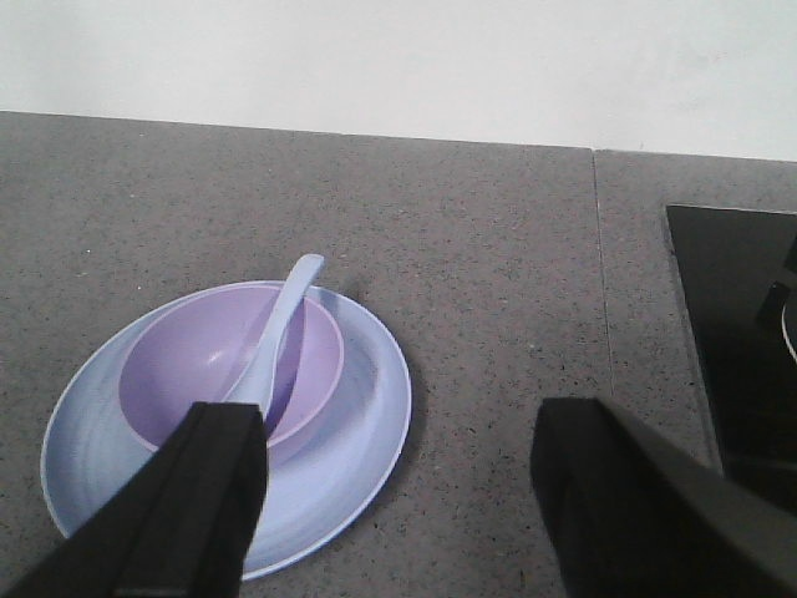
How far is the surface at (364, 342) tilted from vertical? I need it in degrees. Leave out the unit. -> 63
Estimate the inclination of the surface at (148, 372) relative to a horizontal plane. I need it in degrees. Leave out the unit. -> 69
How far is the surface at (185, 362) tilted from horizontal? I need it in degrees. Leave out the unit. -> 67
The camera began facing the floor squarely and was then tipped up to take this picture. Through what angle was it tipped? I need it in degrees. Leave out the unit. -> 47
